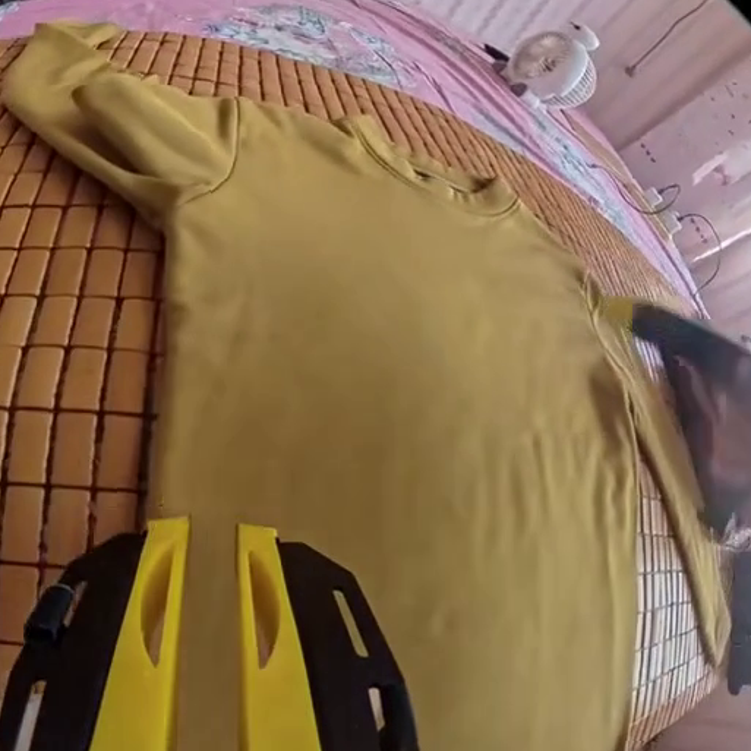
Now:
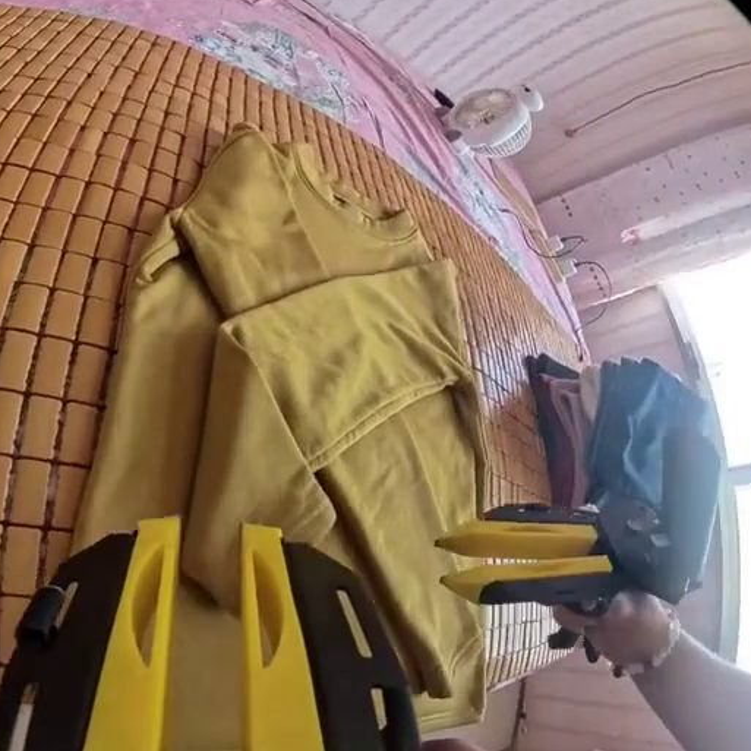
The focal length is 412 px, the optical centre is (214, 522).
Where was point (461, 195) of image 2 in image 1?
[548, 153]
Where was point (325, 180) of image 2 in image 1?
[399, 154]
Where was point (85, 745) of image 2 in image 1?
on the gripper
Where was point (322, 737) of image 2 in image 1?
on the gripper
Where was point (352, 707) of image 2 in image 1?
on the gripper
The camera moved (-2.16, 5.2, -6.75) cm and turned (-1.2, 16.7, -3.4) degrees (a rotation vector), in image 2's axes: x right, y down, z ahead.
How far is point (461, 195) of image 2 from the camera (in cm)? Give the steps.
Same point in image 1: (548, 153)
Lens distortion: too large to triangulate
Depth ≈ 64.2 cm
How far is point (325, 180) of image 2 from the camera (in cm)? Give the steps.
Same point in image 1: (399, 154)
Lens distortion: too large to triangulate
Depth ≈ 39.2 cm
